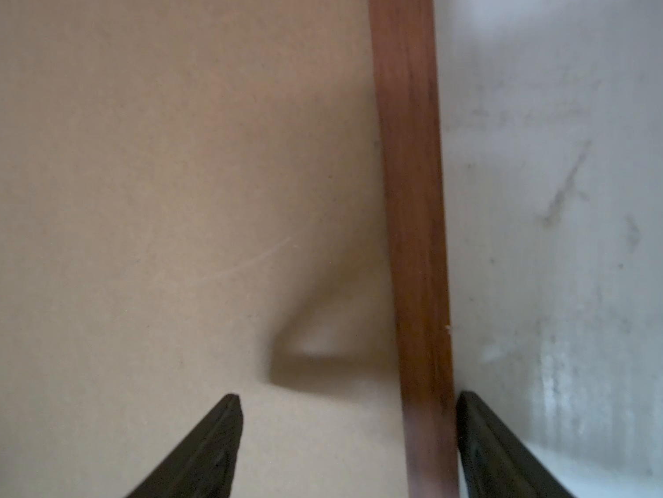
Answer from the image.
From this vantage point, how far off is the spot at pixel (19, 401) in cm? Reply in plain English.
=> The camera depth at the spot at pixel (19, 401) is 17.9 centimeters.
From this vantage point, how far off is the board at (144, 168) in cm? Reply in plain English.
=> The camera depth at the board at (144, 168) is 11.7 centimeters.
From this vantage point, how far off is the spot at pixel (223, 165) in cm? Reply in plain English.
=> The camera depth at the spot at pixel (223, 165) is 10.6 centimeters.
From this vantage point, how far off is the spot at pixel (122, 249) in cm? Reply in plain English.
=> The camera depth at the spot at pixel (122, 249) is 12.8 centimeters.
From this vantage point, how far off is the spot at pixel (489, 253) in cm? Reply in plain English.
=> The camera depth at the spot at pixel (489, 253) is 8.5 centimeters.
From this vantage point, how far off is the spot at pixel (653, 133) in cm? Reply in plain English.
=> The camera depth at the spot at pixel (653, 133) is 6.7 centimeters.
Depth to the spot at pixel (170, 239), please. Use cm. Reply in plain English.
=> The spot at pixel (170, 239) has a depth from the camera of 12.0 centimeters.
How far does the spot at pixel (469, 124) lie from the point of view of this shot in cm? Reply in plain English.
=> The z-distance from the camera to the spot at pixel (469, 124) is 8.1 centimeters.
